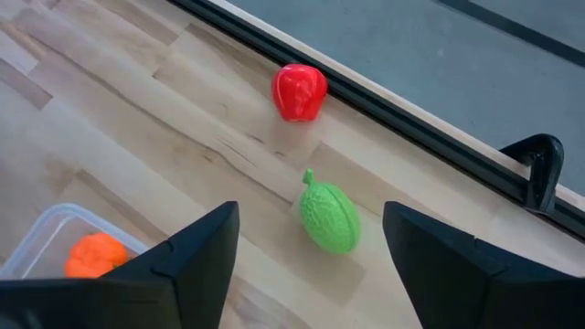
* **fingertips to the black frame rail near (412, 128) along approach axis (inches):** 8
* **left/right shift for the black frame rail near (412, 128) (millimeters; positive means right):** +116
